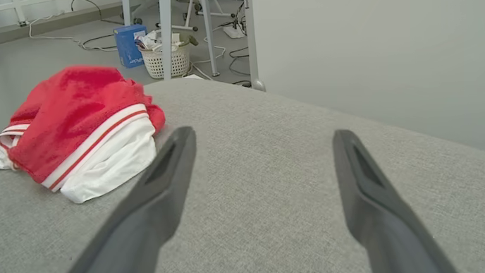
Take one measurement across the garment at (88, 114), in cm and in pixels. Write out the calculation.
True span ≈ 15.3 cm
Edge pixels: (58, 190), (107, 68)
Span in pixels = √((107 - 58)² + (190 - 68)²) = 131 px
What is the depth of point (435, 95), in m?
0.576
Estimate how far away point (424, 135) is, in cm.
39.2
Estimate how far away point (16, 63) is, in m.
2.111
